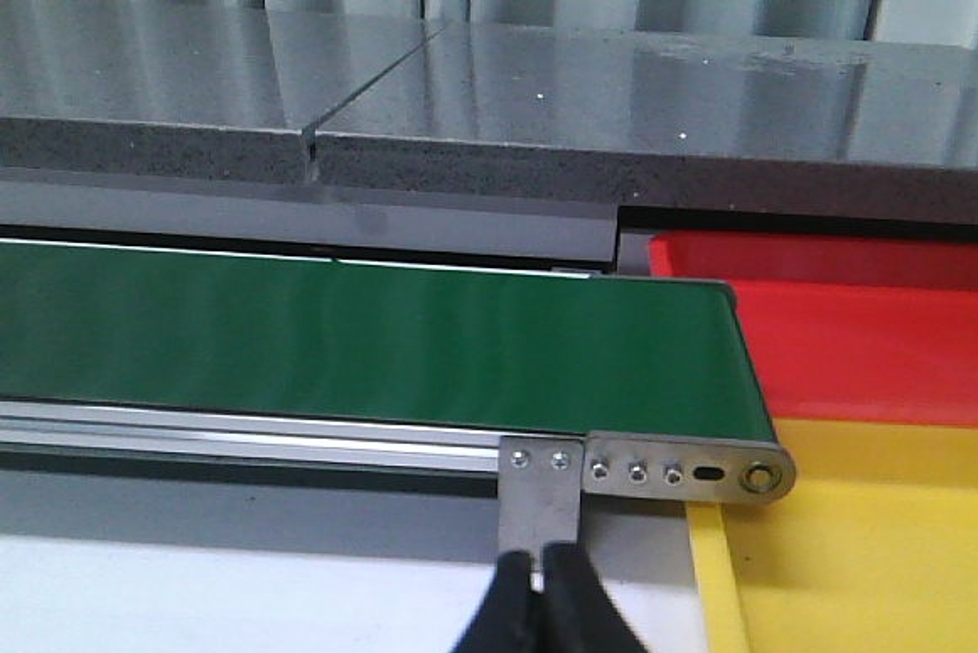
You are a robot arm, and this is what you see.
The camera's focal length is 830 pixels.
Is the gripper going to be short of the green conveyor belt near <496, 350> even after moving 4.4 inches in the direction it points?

yes

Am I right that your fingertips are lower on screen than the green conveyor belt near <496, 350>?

yes

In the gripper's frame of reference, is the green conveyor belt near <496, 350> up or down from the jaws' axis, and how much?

down 1.8 inches

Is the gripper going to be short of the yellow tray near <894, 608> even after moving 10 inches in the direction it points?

no

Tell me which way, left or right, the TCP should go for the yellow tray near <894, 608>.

right

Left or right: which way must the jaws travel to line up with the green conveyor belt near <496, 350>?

left

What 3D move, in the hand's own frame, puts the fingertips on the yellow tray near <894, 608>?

right 5.6 inches; down 5.2 inches; forward 7.4 inches

